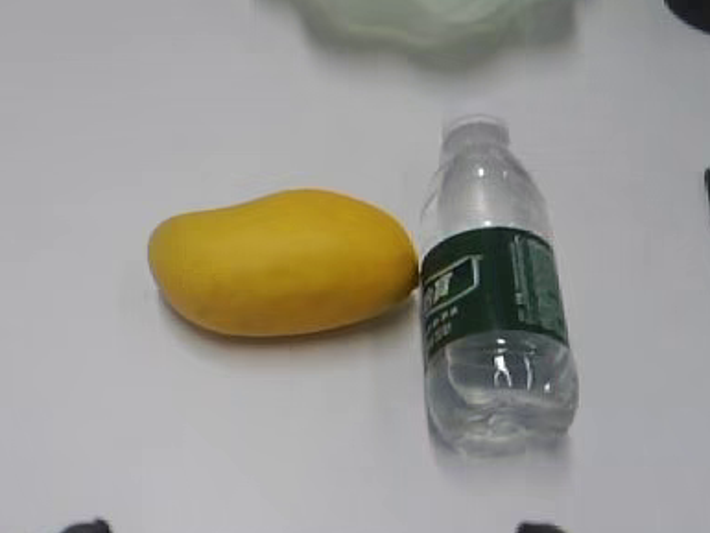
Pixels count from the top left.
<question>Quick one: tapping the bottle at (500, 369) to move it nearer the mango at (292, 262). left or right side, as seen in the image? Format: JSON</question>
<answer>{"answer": "right"}</answer>
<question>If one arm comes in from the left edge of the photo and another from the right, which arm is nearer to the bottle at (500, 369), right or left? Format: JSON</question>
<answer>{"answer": "right"}</answer>
